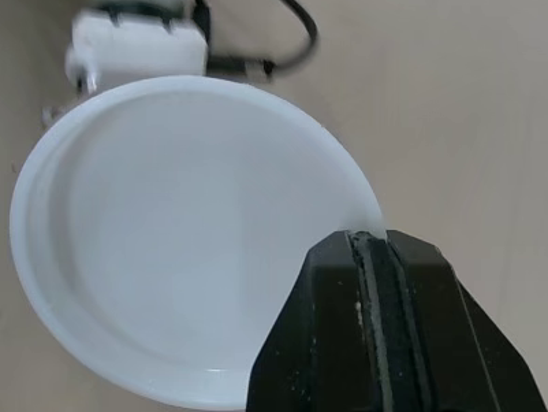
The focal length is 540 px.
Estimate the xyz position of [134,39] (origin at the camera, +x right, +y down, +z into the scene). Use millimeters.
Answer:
(-56, -67, 220)

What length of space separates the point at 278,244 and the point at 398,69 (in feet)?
0.95

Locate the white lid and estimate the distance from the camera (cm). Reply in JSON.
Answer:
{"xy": [192, 236], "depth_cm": 11.1}

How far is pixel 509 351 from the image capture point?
0.06 m

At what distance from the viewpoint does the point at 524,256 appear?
1.214ft

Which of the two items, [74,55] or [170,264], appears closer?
[170,264]

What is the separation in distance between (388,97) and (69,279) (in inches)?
11.40

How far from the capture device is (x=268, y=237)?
0.357 ft

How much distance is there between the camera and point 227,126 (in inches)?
3.93

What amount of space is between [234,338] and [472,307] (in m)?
0.06

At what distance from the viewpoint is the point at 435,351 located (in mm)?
61

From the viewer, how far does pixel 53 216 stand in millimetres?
106

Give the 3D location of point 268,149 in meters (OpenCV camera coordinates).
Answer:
(-0.001, -0.011, 0.101)

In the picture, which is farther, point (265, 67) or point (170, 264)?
point (265, 67)

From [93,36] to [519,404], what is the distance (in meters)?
0.21

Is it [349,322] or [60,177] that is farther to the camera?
[60,177]

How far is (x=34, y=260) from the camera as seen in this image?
0.10 meters

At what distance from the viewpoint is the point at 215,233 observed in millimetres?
111
